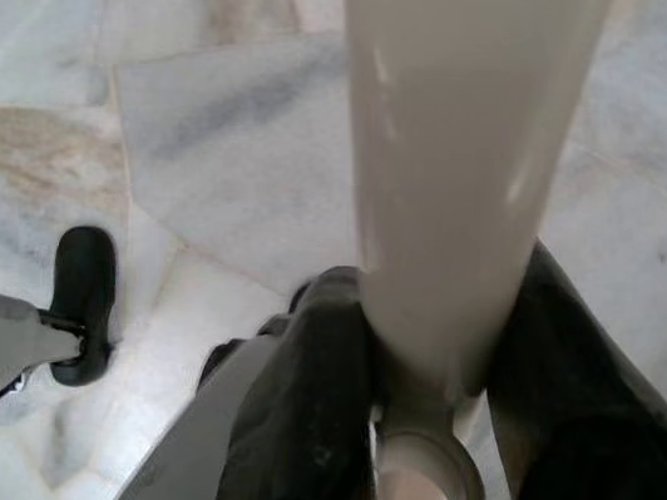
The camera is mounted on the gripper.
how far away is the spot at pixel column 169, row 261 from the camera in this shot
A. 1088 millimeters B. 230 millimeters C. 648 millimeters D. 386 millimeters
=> C
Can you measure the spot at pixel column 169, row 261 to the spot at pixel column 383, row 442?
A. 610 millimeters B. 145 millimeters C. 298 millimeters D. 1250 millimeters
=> A
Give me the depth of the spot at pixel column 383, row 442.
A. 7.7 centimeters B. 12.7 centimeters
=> A
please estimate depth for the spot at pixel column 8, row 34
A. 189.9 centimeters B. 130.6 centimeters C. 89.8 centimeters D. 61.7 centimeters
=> D
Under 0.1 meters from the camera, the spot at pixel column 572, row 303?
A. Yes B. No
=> A
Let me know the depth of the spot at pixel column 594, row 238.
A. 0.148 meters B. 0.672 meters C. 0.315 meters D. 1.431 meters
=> B
